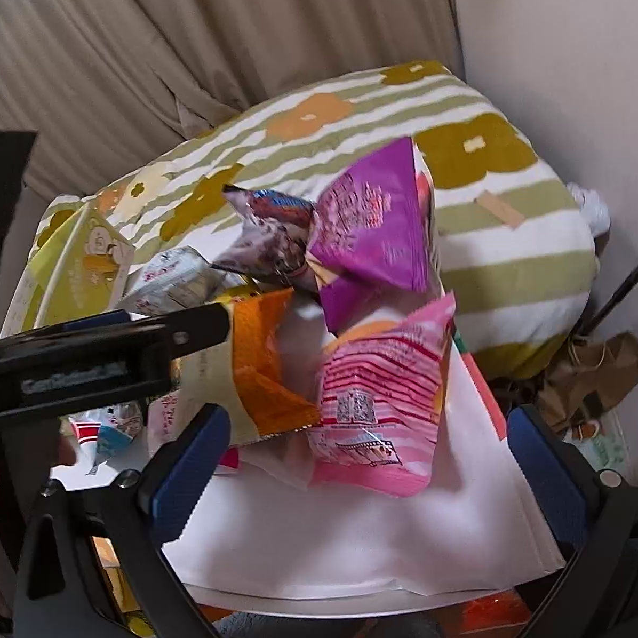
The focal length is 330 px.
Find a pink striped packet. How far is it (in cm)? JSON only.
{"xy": [381, 397], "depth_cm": 17.4}
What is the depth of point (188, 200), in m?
0.825
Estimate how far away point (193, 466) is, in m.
0.077
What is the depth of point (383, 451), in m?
0.163
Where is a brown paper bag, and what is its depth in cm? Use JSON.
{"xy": [589, 378], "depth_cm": 60.0}
